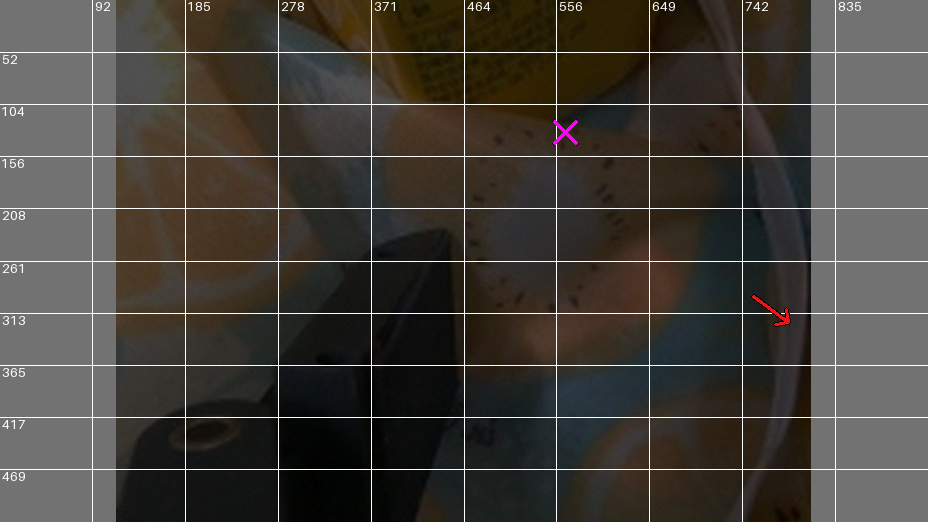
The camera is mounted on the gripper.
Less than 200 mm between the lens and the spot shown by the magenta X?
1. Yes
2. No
1

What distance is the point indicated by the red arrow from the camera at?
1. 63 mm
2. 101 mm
2

